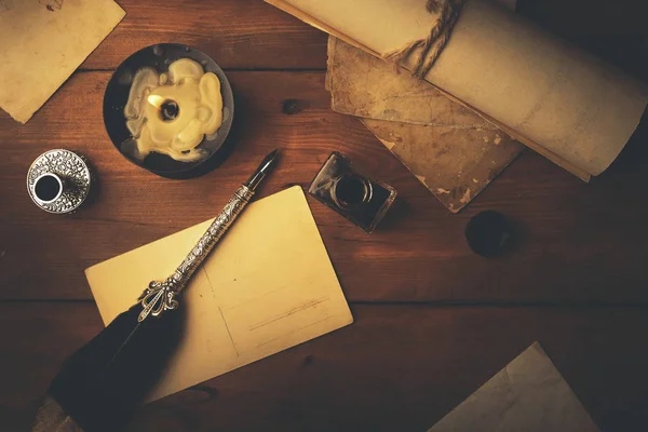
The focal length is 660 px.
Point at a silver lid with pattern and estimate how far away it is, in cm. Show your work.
Location: (58, 180)
Opposite edges: (35, 203), (84, 158)
Size in the image = √((84 - 35)² + (203 - 158)²) = 67 px
Real size ≈ 4.0 cm
Depth = focal length · real size / size in the image = 660 · 4.0 / 67 = 39.4 cm
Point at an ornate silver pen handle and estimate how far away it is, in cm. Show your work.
Location: (200, 252)
Opposite edges: (139, 321), (275, 150)
Size in the image = √((275 - 139)² + (321 - 150)²) = 218 px
Real size ≈ 12.9 cm
Depth = focal length · real size / size in the image = 660 · 12.9 / 218 = 39.1 cm
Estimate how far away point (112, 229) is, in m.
0.40
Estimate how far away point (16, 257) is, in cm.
40.5
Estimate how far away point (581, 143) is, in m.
0.36
